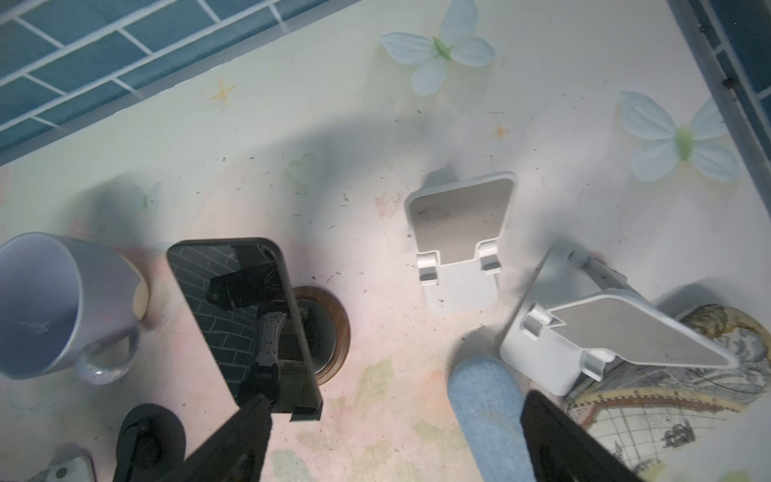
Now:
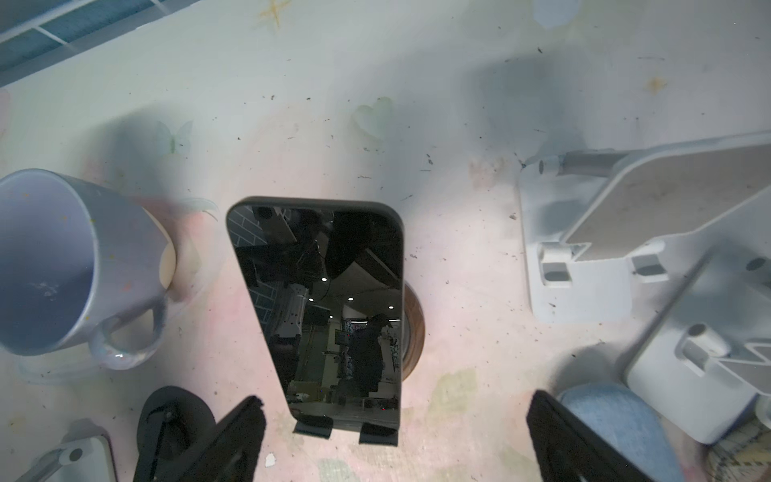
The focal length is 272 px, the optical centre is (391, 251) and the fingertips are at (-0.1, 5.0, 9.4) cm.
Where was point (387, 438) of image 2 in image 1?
[311, 416]
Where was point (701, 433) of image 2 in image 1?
[558, 388]
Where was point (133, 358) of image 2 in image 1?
[111, 374]
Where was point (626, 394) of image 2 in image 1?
[491, 362]
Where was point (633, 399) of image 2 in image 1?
[496, 365]
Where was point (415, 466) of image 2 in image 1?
[349, 446]
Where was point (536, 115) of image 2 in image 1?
[420, 158]
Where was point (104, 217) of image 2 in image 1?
[87, 264]
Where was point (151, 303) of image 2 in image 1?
[127, 331]
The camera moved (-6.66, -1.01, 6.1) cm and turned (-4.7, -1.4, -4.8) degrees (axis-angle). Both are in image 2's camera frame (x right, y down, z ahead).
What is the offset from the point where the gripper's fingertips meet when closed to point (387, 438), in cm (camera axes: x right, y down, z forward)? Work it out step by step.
In image 1: (311, 416)
Lens distortion: small
Without the rotation = (311, 416) rotated by (4.7, 1.4, 4.8) degrees = (310, 379)
Disparity in x = 310 - 387 = -77 px
Pixels from centre = 310 - 391 = -81 px
Depth = (focal length × move right - pixels from centre × move ahead) / disparity = (272 × (-6.66) - (-81) × 6.1) / (-77) = (-1811.52 - (-494.1)) / (-77) = -1317.42 / (-77) = 17.1 cm
Right of the camera ≈ -0.3 cm
Down from the camera ≈ 11.0 cm
Offset = (right, down, depth) - fingertips = (-0.3, 11.0, 17.1) - (-0.1, 5.0, 9.4) = (-0.2, 6.0, 7.7) cm
Between the fingers? no
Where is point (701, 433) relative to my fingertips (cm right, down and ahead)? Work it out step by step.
In image 1: (558, 388)
Lens distortion: small
Without the rotation = (558, 388) rotated by (4.7, 1.4, 4.8) degrees = (550, 376)
Disparity in x = 550 - 701 = -151 px
Pixels from centre = 550 - 391 = 159 px
Depth = (focal length × move right - pixels from centre × move ahead) / disparity = (272 × (-6.66) - 159 × 6.1) / (-151) = (-1811.52 - 969.9) / (-151) = -2781.42 / (-151) = 18.4 cm
Right of the camera ≈ 21.1 cm
Down from the camera ≈ 11.5 cm
Offset = (right, down, depth) - fingertips = (21.1, 11.5, 18.4) - (-0.1, 5.0, 9.4) = (21.2, 6.5, 9.0) cm
Between the fingers? no
